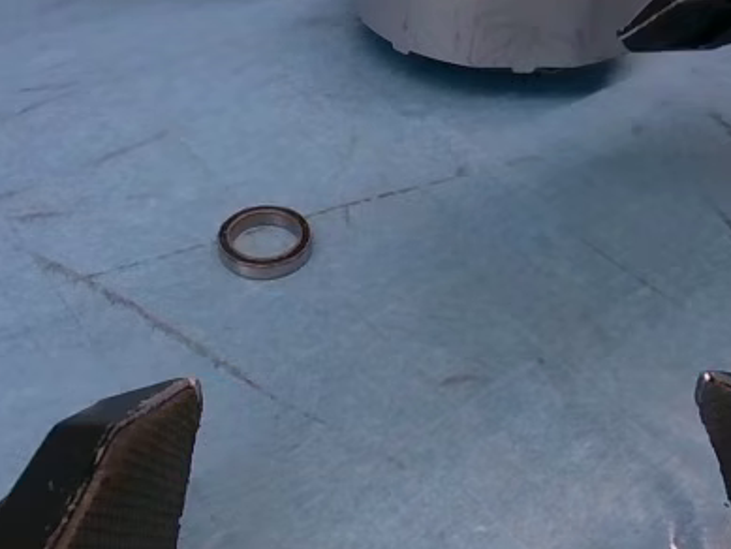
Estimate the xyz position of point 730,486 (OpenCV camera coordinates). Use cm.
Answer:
(4.8, 2.8, 9.4)

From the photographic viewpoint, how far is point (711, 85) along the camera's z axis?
21.5cm

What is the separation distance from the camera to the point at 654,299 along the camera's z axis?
15.5cm

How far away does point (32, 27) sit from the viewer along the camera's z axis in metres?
0.23

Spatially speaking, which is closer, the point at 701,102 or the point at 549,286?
the point at 549,286

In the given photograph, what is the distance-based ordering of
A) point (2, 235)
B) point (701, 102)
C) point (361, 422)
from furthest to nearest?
point (701, 102)
point (2, 235)
point (361, 422)

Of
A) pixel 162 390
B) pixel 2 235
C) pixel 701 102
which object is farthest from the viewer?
pixel 701 102

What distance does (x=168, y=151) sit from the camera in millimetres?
188

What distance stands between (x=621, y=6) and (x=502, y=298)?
0.10 m

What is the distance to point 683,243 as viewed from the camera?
0.551 ft

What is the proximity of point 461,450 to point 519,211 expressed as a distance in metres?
0.07

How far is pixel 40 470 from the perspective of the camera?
0.239ft

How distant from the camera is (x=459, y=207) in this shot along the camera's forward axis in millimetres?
176

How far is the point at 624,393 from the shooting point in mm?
136

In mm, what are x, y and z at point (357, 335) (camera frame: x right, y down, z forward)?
(-1, 12, 146)

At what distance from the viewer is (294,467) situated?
124 mm

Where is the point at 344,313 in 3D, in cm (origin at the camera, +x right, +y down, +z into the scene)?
(-0.4, 0.8, 15.1)

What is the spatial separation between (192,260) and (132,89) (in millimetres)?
74

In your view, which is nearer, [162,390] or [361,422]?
[162,390]

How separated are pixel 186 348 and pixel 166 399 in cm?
4.8

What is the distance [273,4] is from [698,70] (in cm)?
13.5

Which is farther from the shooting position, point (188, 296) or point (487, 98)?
point (487, 98)

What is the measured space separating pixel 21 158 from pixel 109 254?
0.04m
